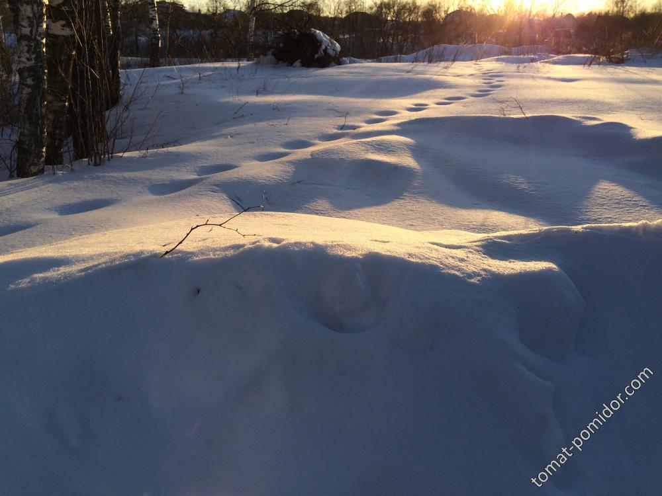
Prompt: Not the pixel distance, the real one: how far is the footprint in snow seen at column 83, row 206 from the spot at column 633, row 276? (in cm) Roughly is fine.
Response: 299

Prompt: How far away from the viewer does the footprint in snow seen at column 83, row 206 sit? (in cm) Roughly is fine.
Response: 331

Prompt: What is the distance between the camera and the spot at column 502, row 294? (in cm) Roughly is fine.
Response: 202

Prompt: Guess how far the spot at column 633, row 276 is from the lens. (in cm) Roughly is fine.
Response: 220

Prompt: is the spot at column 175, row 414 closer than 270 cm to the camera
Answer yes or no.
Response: yes

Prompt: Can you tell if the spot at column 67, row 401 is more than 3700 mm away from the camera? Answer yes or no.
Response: no

